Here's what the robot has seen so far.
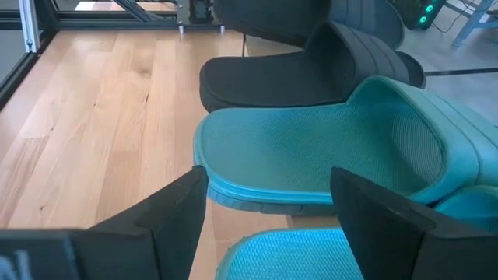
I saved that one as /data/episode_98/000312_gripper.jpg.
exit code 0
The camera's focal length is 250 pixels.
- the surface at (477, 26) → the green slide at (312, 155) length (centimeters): 373
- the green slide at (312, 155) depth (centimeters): 18
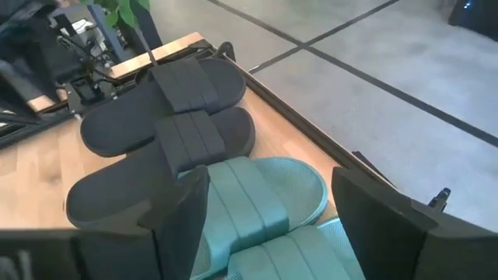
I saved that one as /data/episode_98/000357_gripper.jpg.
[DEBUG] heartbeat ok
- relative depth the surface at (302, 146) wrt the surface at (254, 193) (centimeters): 29
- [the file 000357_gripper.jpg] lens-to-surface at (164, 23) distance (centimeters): 324
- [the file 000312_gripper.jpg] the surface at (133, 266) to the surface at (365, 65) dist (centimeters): 22
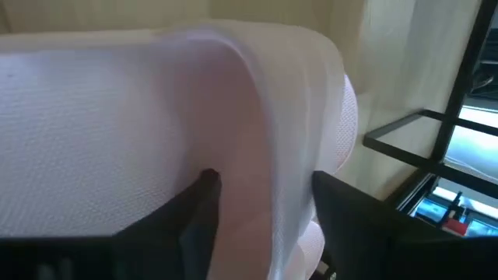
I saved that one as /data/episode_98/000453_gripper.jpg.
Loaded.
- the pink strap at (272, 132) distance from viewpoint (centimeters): 8
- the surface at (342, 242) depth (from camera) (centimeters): 8
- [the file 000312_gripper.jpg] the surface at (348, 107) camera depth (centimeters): 21
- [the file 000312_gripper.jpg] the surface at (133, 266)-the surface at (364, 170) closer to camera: surface at (133, 266)
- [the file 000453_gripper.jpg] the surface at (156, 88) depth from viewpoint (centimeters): 9
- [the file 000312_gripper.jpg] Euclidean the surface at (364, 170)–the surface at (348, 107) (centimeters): 6
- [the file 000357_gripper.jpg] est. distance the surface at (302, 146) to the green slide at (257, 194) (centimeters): 31
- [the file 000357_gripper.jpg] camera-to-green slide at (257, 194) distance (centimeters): 23
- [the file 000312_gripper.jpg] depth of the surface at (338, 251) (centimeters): 13
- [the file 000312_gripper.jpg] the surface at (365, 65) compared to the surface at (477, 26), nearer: surface at (365, 65)
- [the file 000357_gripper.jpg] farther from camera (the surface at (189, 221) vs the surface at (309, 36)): surface at (309, 36)
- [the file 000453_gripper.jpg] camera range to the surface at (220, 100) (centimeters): 10
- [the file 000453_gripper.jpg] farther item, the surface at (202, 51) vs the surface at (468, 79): surface at (468, 79)
